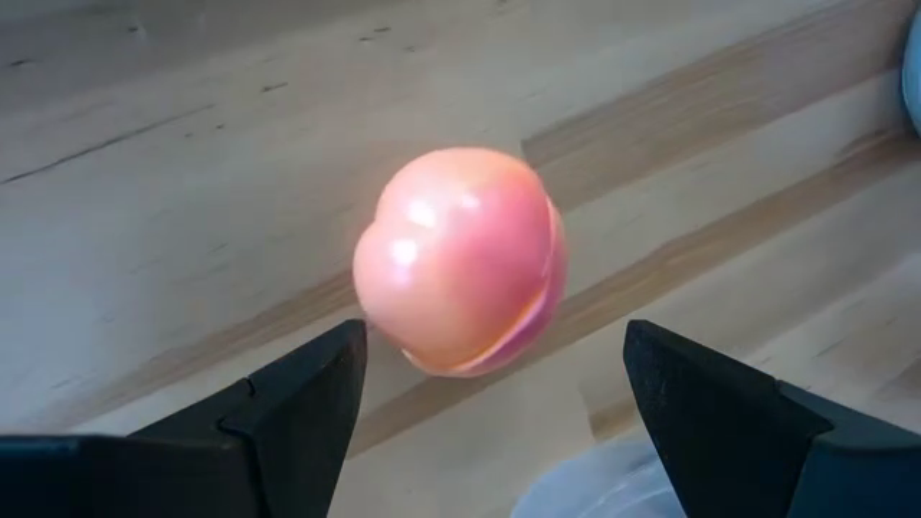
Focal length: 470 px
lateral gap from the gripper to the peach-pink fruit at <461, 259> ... 1 centimeter to the left
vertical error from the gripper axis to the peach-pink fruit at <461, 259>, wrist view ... 2 centimeters up
